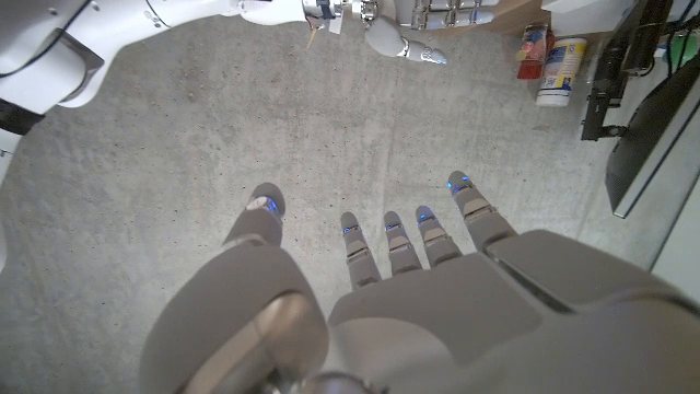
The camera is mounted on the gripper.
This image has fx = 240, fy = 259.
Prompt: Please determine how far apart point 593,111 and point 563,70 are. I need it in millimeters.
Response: Close to 274mm.

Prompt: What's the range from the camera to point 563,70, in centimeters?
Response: Around 90.0cm.

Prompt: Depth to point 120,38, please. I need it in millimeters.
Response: Close to 345mm.

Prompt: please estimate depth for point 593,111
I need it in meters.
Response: Approximately 0.727m.

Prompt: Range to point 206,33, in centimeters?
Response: Its depth is about 69.7cm.

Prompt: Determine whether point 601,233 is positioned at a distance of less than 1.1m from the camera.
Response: No

